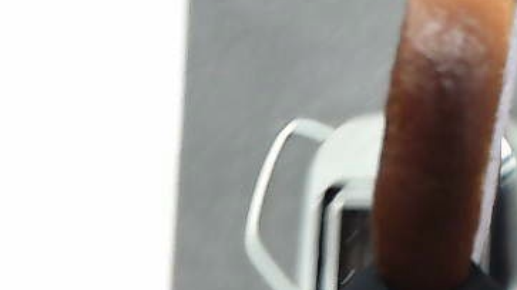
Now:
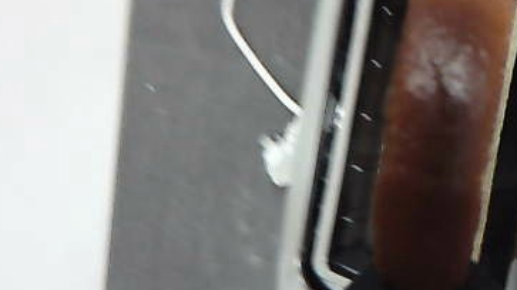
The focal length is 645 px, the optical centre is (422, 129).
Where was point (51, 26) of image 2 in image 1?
[108, 268]
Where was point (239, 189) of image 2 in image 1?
out of view
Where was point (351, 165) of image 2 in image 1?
out of view
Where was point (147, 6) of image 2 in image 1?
[187, 241]
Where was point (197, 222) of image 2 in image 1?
out of view
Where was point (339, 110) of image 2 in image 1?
out of view
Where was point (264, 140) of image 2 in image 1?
out of view
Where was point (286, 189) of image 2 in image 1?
out of view
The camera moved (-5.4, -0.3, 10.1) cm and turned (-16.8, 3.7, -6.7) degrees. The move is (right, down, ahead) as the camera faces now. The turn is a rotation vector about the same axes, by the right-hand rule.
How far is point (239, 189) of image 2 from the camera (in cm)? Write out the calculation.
Match in image 1: out of view, so can't triangulate
Estimated depth ≈ 60.9 cm
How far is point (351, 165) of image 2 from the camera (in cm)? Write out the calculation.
Match in image 1: out of view, so can't triangulate
Estimated depth ≈ 29.7 cm
